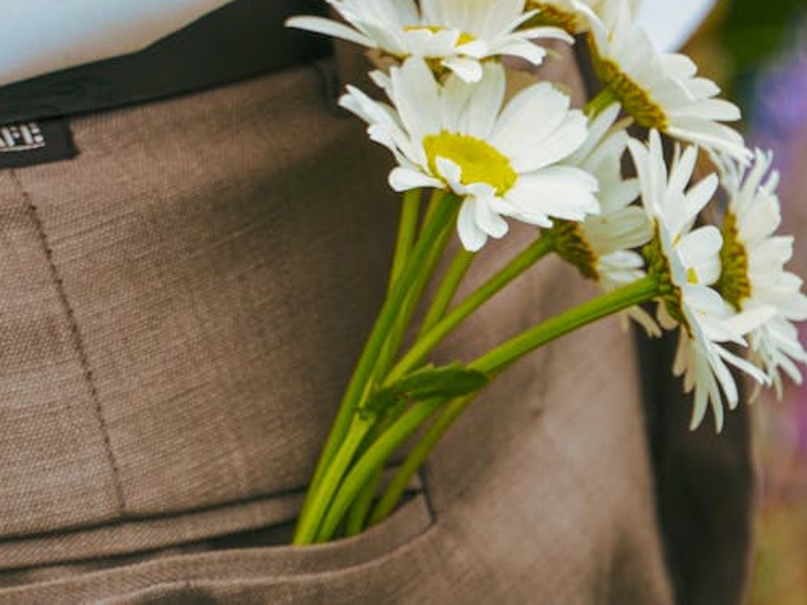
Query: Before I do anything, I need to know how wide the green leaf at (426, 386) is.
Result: 0.8 cm
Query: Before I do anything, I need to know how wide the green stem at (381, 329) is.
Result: 0.3 cm
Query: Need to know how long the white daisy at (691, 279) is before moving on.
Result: 7.6 cm
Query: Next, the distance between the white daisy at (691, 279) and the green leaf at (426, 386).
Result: 7.1 cm
